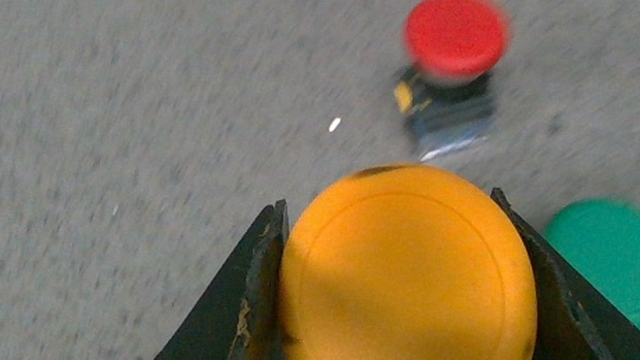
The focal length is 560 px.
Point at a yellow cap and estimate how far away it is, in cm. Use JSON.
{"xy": [408, 299], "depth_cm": 7.6}
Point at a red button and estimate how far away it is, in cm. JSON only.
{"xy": [456, 31], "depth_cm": 20.1}
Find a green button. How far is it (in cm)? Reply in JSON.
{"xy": [619, 249], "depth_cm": 15.5}
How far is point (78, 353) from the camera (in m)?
0.228
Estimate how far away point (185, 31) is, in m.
0.317
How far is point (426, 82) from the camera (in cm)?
21.5
